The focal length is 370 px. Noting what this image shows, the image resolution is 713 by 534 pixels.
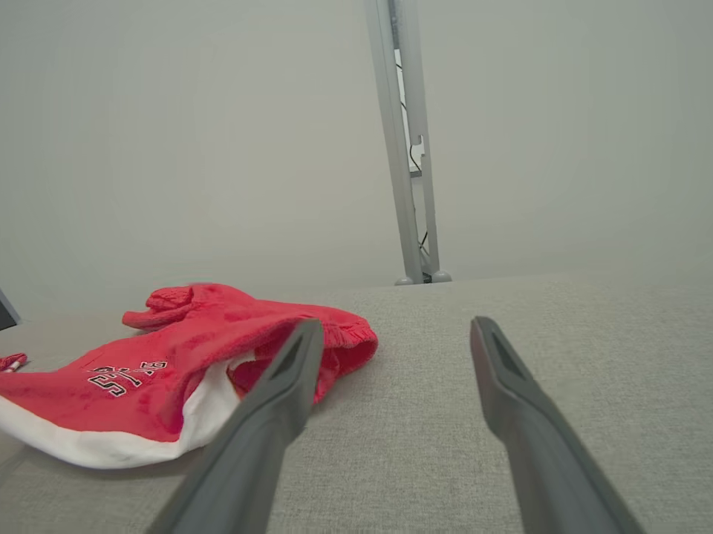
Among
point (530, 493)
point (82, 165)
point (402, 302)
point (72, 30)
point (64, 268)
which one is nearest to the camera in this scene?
point (530, 493)

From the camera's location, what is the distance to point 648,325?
28.2 cm

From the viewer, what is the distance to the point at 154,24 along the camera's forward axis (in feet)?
1.971

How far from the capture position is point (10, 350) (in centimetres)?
46.5

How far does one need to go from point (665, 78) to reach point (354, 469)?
0.695 m

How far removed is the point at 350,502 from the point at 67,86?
814mm

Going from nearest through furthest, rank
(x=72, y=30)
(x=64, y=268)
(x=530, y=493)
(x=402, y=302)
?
(x=530, y=493) < (x=402, y=302) < (x=72, y=30) < (x=64, y=268)

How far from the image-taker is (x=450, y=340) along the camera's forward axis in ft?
1.011

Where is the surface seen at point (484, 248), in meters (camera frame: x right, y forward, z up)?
(0.249, 0.697, 0.034)

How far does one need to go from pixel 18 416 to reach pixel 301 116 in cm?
53.8

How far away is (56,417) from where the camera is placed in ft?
0.851

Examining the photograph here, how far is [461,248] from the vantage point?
705mm

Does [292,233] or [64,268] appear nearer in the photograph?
[292,233]

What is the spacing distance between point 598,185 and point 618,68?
0.602 feet

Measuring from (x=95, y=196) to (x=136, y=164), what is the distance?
4.79 inches

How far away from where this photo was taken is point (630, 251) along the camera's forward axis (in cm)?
64.0

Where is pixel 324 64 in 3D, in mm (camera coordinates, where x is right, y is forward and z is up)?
(-51, 592, 325)

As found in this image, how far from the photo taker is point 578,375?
0.244m

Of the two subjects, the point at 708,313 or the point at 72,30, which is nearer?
the point at 708,313

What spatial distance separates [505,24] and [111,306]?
3.169ft

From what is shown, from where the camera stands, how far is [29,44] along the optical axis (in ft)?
2.083

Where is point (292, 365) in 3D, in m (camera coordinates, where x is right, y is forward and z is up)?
(-0.015, 0.089, -0.023)

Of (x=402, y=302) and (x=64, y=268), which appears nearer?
(x=402, y=302)
